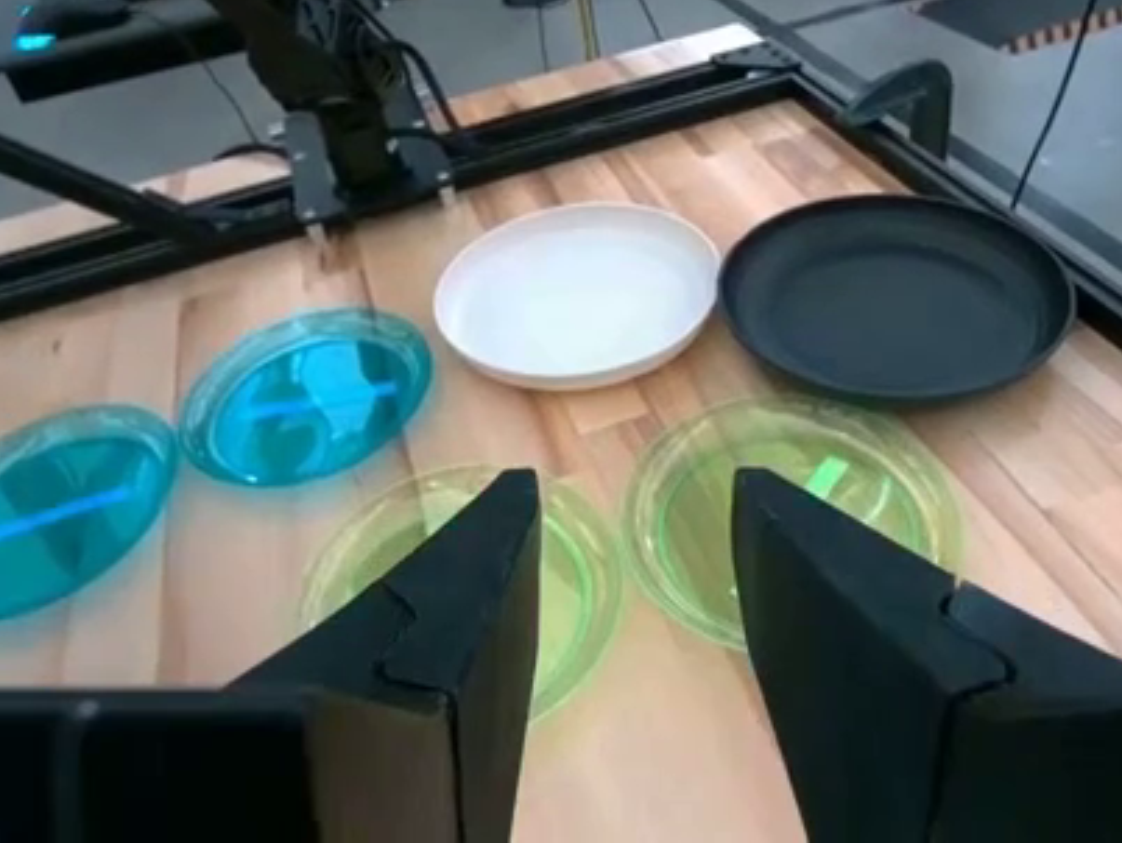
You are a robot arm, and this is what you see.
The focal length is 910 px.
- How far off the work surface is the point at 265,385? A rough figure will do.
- 0 centimeters
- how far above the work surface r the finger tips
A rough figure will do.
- 27 centimeters
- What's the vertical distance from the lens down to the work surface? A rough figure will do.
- 35 centimeters
